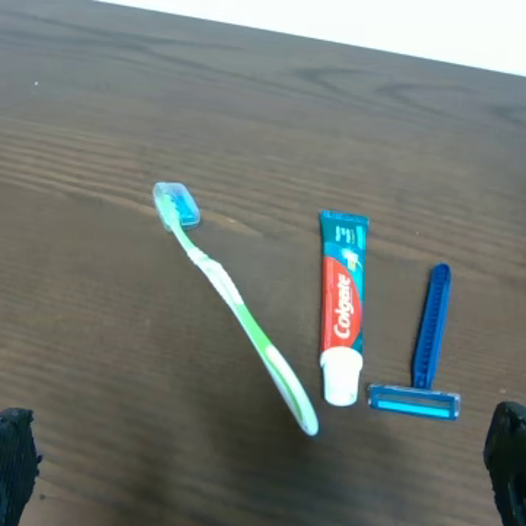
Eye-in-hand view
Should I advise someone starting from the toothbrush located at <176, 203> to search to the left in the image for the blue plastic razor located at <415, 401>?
No.
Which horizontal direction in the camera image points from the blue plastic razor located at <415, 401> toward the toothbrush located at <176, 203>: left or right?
Left.
